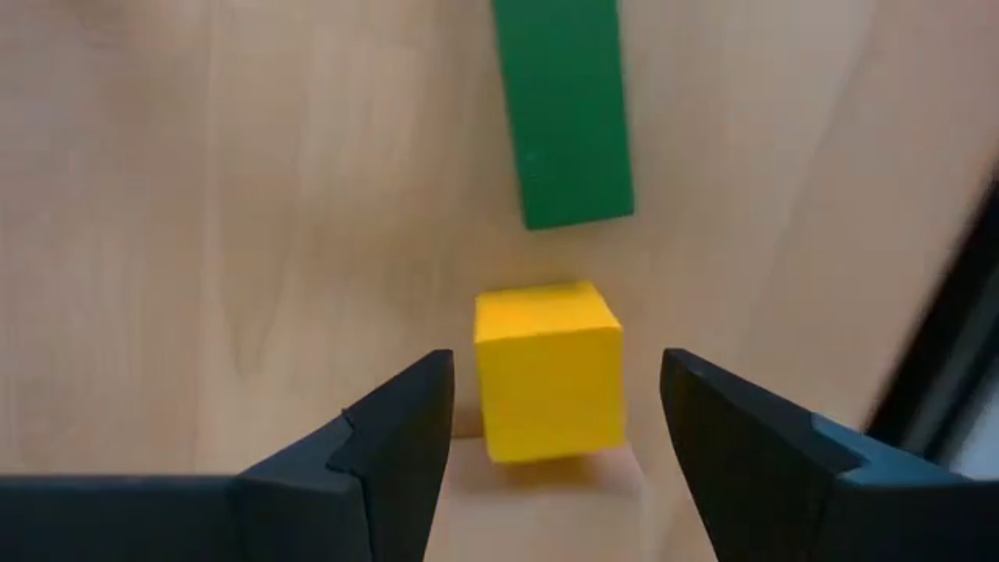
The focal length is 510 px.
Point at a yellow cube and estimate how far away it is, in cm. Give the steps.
Location: (545, 372)
Endpoints: (479, 379), (622, 365)
Apparent span = √((622 − 479)² + (379 − 365)²) = 144 px
Physical span ≈ 2.7 cm
Depth = focal length × physical span / apparent span = 510 × 2.7 / 144 = 9.6 cm
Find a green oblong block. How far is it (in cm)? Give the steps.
Location: (564, 108)
Endpoints: (508, 116), (624, 104)
Apparent span = √((624 − 508)² + (116 − 104)²) = 117 px
Physical span ≈ 2.3 cm
Depth = focal length × physical span / apparent span = 510 × 2.3 / 117 = 10.0 cm
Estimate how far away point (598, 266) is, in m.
0.12
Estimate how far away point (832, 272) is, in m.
0.13
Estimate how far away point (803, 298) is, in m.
0.13
